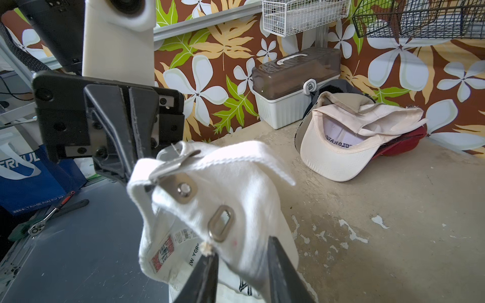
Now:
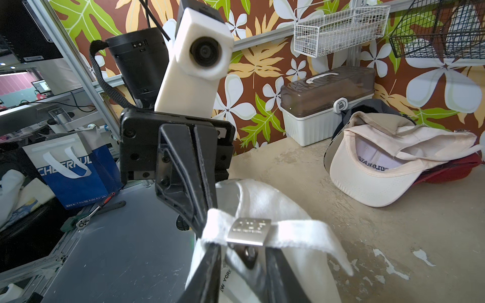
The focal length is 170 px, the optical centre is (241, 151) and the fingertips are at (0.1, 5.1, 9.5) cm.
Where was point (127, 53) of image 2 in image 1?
[43, 14]
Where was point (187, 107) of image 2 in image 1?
[121, 72]
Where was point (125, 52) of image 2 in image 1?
[40, 12]
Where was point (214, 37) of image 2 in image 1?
out of view
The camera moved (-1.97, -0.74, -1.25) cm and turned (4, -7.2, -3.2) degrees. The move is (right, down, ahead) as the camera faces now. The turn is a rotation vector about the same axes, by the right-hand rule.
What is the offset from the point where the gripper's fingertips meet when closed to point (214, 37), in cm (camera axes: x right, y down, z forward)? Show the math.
In image 1: out of view, so can't triangulate
Depth ~ 10.9 cm
Right of the camera ~ -1.7 cm
Down from the camera ~ -6.8 cm
Offset = (right, down, depth) - fingertips = (-1.7, -6.8, 10.9) - (0.1, 5.1, 9.5) = (-1.8, -11.9, 1.4) cm
Between the fingers? no
